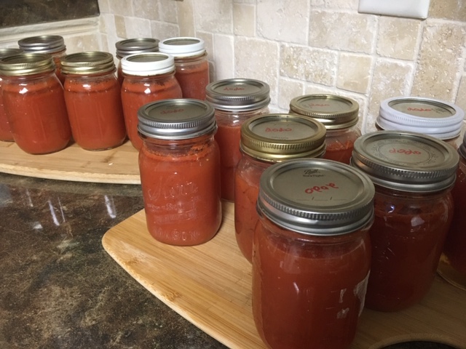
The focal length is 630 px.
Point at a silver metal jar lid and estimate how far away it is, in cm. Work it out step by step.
Position in the image: (317, 196)
Opposite edges: (260, 190), (372, 203)
Size in the image = sqrt((372 - 260)^2 + (203 - 190)^2) = 113 px
True size: about 7.2 cm
Depth = focal length * true size / size in the image = 630 * 7.2 / 113 = 40.1 cm
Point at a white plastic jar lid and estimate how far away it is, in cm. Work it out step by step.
Position in the image: (421, 116)
Opposite edges: (379, 111), (462, 121)
Size in the image = sqrt((462 - 379)^2 + (121 - 111)^2) = 84 px
True size: about 6.8 cm
Depth = focal length * true size / size in the image = 630 * 6.8 / 84 = 51.0 cm
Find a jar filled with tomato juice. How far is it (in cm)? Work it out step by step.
Position in the image: (405, 212)
Opposite edges: (401, 308), (410, 132)
Size in the image = sqrt((410 - 401)^2 + (308 - 132)^2) = 176 px
True size: about 12.7 cm
Depth = focal length * true size / size in the image = 630 * 12.7 / 176 = 45.5 cm
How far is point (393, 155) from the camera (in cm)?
45.5
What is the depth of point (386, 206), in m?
0.450
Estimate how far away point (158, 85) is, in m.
0.653
